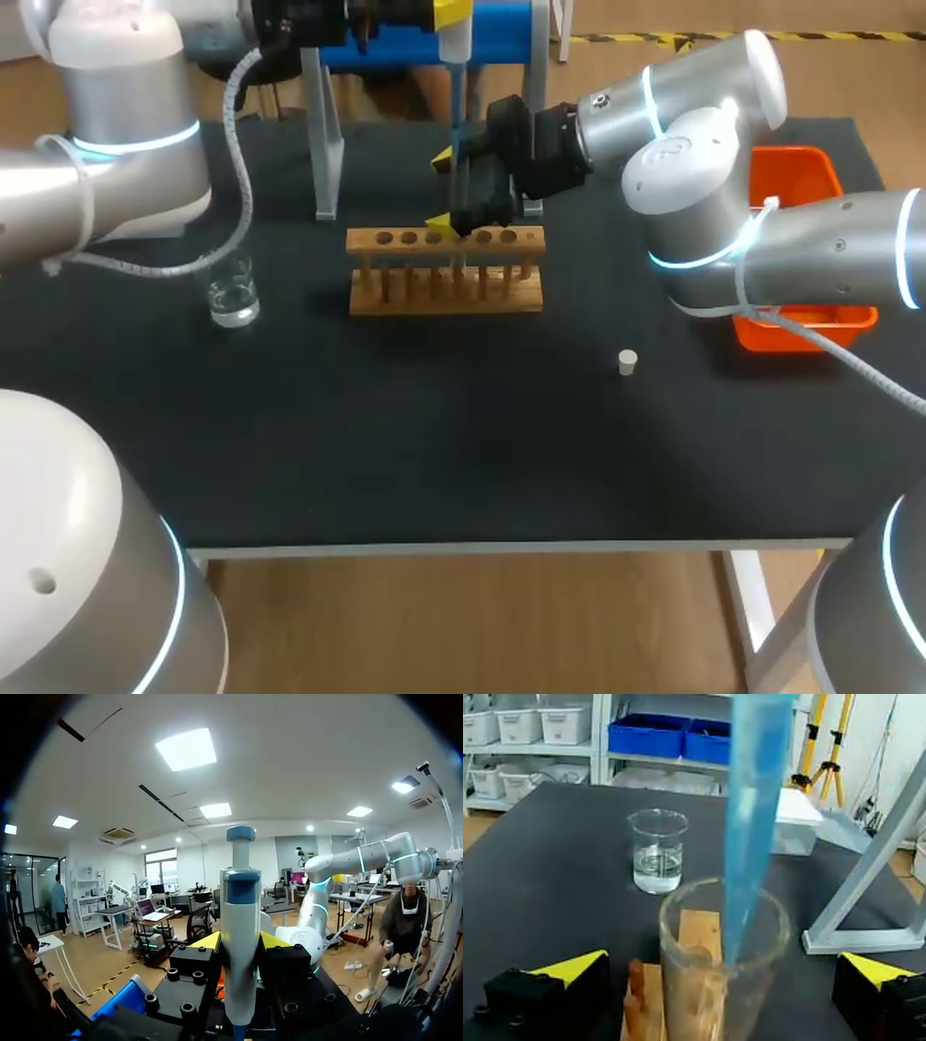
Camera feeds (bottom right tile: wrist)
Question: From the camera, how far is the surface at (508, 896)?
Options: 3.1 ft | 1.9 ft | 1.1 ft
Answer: 1.1 ft

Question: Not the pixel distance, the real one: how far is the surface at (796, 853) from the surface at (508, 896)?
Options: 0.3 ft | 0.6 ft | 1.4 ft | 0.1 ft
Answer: 1.4 ft

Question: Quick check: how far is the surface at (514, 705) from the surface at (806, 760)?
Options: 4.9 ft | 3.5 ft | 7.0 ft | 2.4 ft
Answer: 7.0 ft

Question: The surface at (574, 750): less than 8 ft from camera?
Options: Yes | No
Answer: Yes

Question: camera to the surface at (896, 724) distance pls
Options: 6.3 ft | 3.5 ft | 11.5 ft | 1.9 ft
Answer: 6.3 ft

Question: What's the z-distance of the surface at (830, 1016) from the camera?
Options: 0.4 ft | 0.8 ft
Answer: 0.8 ft

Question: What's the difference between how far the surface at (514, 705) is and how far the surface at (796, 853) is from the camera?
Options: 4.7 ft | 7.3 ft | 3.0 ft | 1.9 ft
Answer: 4.7 ft

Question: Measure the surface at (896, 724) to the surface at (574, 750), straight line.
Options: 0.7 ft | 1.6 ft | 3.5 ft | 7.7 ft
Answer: 7.7 ft

